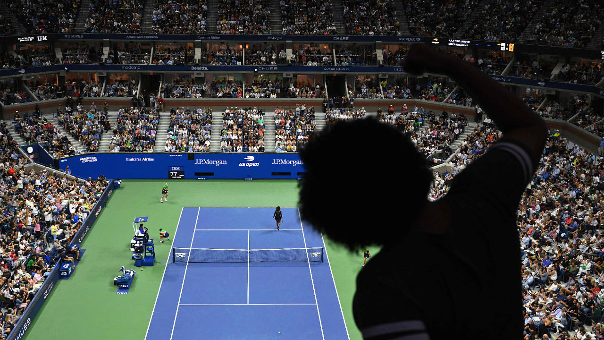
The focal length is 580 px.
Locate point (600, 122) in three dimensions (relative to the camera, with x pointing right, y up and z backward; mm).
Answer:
(18585, 2948, -36281)

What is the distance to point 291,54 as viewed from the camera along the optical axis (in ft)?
158

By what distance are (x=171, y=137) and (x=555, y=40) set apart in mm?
27980

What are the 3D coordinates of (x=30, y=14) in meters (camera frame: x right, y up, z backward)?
(-21.40, 12.27, -46.06)

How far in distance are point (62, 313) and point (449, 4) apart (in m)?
40.8

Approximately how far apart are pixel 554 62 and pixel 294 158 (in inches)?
805

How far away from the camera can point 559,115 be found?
40.0 metres

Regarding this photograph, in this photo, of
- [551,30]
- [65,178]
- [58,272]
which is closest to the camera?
[58,272]

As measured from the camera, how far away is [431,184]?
5.37ft

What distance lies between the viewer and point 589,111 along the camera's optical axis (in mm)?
38656

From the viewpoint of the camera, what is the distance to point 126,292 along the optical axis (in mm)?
24219

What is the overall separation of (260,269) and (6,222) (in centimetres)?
1202

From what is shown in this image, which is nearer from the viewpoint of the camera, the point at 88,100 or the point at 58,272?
the point at 58,272

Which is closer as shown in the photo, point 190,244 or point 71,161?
point 190,244

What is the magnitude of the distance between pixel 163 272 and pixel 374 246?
84.4 ft

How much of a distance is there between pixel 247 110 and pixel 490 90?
144ft

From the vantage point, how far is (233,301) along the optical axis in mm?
23578

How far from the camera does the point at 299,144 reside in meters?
1.72

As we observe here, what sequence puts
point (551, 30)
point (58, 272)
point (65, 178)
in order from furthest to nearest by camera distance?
1. point (551, 30)
2. point (65, 178)
3. point (58, 272)

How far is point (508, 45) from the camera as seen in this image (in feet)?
142

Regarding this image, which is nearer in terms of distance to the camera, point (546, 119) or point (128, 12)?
point (546, 119)

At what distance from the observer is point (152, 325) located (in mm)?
21547

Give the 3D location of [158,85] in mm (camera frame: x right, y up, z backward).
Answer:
(-12003, 7076, -48750)
